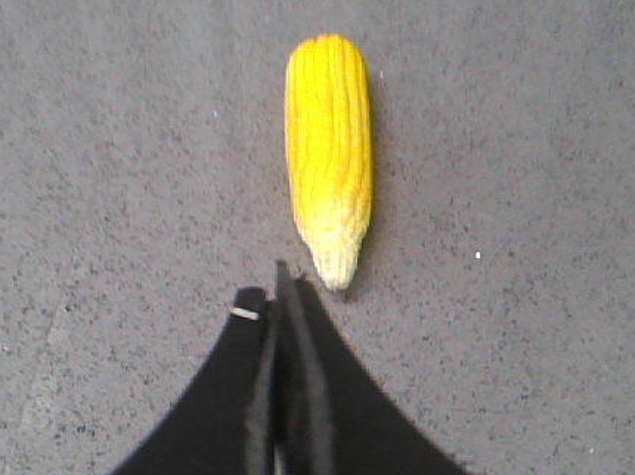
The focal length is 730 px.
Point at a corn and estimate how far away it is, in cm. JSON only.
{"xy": [327, 89], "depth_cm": 42.6}
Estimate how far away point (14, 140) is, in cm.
47.0
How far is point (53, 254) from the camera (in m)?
0.402
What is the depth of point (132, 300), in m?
0.379
